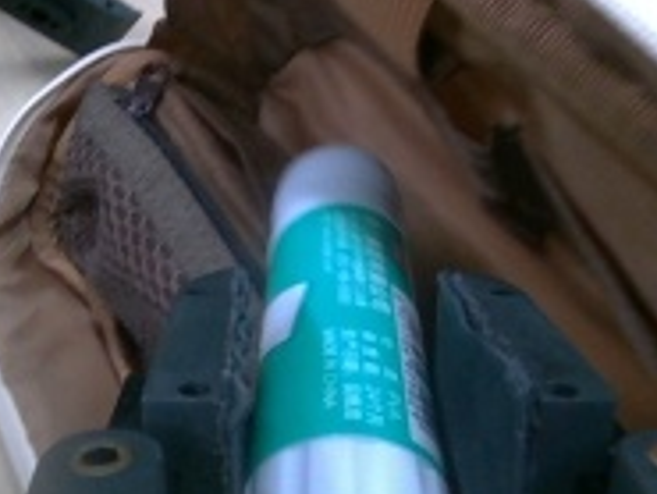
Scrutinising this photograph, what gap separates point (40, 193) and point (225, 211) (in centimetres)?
5.5

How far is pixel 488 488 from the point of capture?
3.34 inches

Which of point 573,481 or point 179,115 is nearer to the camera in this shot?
point 573,481

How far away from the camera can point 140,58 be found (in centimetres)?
19.4

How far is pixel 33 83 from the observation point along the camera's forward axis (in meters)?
0.254

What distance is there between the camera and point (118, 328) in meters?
0.177

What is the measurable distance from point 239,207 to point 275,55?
0.057 metres

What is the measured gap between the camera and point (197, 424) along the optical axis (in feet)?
0.241

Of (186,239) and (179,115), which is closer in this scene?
(186,239)

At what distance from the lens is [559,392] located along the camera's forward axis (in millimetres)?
78

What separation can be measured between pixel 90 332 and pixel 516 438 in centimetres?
12.6

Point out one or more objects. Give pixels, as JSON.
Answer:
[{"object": "glue stick", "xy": [342, 378]}]

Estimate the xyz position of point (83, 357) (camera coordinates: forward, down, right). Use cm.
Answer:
(17.5, 2.6, -5.7)

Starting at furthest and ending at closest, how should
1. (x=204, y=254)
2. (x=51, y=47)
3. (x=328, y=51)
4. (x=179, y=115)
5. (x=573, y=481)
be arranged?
(x=51, y=47)
(x=328, y=51)
(x=179, y=115)
(x=204, y=254)
(x=573, y=481)

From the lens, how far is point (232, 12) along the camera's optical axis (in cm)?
20.2

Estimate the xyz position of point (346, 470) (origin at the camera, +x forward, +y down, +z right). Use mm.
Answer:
(85, 25, 2)

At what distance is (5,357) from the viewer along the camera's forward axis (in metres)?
0.174
